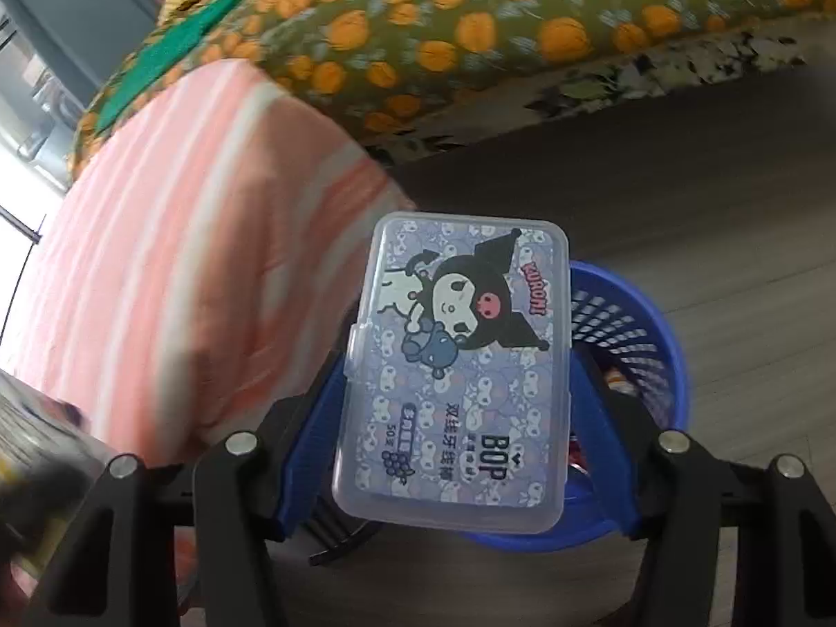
Q1. what depth is the blue basket at
Answer in inches. Round it.
A1. 15 in

Q2. For my lab report, what is the width of the plastic box? Answer in inches. Round it.
A2. 2 in

Q3. Could you estimate how far the plastic box is from the camera? Answer in inches. Round it.
A3. 4 in

